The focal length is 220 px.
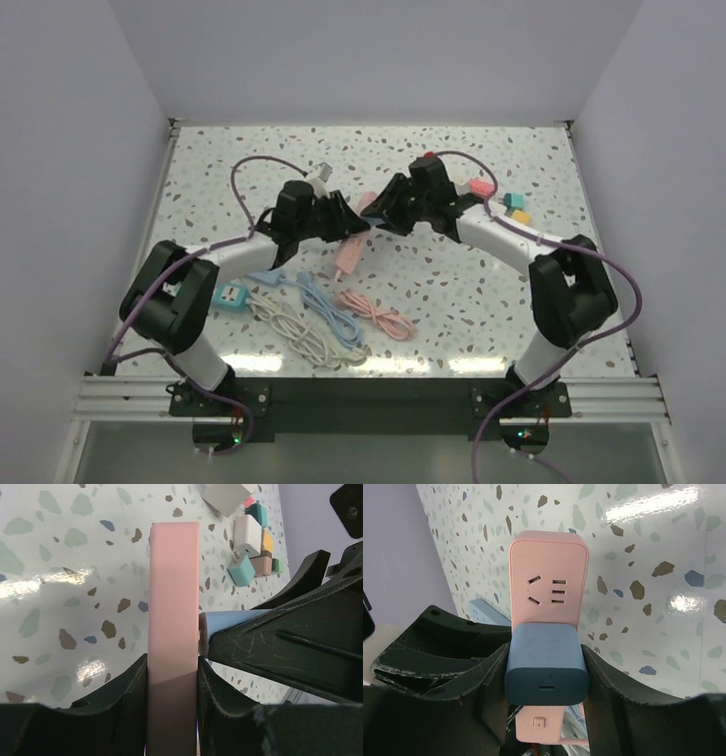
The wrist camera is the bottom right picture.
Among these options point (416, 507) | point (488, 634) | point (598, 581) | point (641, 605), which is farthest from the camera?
point (416, 507)

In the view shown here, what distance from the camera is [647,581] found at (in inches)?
8.04

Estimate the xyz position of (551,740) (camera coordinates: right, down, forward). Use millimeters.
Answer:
(2, 115, 216)

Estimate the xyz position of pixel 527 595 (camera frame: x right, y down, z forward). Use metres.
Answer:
(-0.012, -0.017, 0.131)

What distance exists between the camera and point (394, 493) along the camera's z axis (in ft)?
1.768

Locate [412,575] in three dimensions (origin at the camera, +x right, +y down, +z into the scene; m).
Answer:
(-0.363, -0.127, 0.586)

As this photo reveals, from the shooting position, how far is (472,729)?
6.8cm

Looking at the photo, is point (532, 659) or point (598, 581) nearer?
point (532, 659)

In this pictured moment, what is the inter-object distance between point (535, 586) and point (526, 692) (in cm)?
5.9

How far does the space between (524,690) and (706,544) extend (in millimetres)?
165

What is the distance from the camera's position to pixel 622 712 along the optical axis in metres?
0.062

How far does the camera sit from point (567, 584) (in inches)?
5.00

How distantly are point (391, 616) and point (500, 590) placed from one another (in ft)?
1.186

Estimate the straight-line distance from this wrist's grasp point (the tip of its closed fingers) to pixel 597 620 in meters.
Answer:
0.131

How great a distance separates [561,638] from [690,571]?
0.127 meters

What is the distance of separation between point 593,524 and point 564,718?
1.036 feet

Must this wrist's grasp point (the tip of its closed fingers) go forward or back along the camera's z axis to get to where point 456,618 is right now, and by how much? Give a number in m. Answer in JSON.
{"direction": "forward", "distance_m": 0.048}

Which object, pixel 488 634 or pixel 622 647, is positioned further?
pixel 622 647

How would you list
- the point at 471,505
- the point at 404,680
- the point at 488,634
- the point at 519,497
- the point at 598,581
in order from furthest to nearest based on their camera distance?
the point at 471,505, the point at 519,497, the point at 598,581, the point at 488,634, the point at 404,680

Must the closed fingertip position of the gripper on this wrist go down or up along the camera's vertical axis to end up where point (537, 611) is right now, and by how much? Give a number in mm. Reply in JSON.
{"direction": "up", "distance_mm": 25}

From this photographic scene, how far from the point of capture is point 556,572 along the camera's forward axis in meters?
0.123

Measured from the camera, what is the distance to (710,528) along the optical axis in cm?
15.7

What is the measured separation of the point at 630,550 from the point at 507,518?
0.194 m

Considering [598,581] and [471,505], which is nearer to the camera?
[598,581]

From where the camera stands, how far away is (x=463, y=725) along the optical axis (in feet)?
0.201

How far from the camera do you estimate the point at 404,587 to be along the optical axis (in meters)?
0.578

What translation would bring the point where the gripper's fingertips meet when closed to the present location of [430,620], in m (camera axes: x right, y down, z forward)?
(-0.096, -0.020, 0.033)
